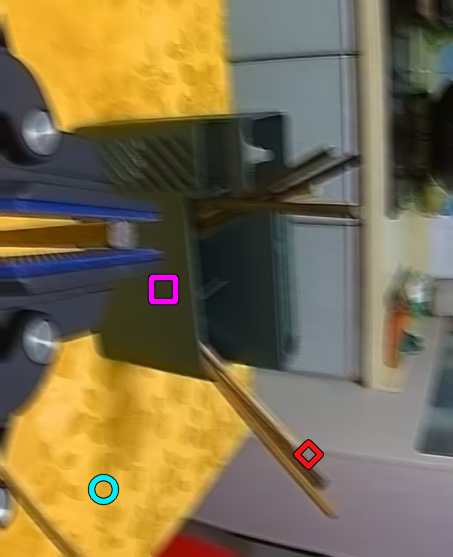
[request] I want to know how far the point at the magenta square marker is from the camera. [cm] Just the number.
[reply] 42.1
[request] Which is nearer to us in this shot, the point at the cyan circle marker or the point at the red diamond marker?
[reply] point at the cyan circle marker
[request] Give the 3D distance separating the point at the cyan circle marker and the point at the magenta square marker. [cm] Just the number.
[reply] 22.8
